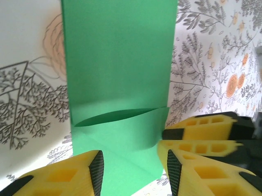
(1) Must the end effector translate rightward to align with the paper @ (x=119, y=61)?
Solution: no
(2) Should the gripper go up or down in the onboard camera view so it's aimed squarely at the paper @ (x=119, y=61)?
Solution: up
(3) How far forward, along the gripper's axis, is the paper @ (x=119, y=61) from the tips of the jaws? (in centimetres)
Solution: ~4.5 cm
